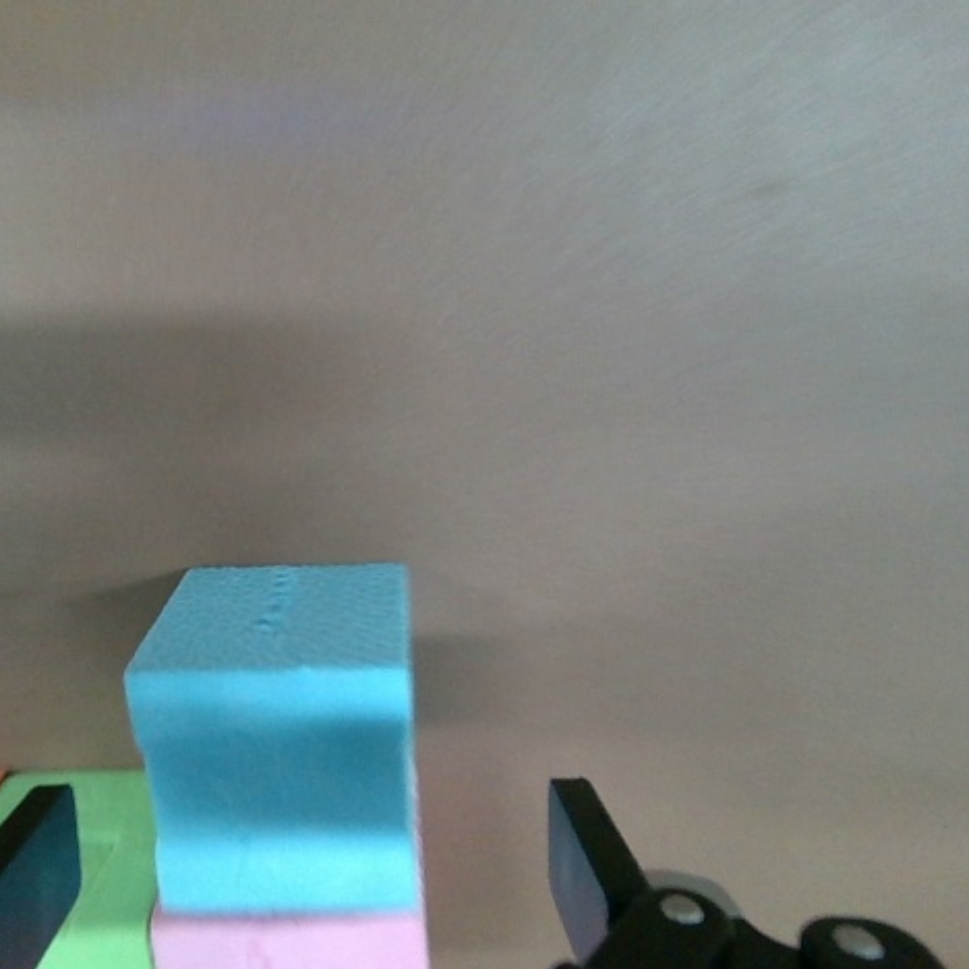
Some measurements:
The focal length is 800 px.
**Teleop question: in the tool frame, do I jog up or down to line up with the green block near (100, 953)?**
Down

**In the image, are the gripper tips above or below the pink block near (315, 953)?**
Above

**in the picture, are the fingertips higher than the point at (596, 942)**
Yes

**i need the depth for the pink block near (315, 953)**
6.9 inches

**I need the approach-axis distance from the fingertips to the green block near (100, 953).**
0.3 inches

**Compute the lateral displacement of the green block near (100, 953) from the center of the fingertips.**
Left: 1.9 inches

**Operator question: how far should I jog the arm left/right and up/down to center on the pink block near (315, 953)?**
Left: 0.0 inches, down: 1.6 inches

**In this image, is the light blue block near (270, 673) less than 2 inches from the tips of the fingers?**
Yes

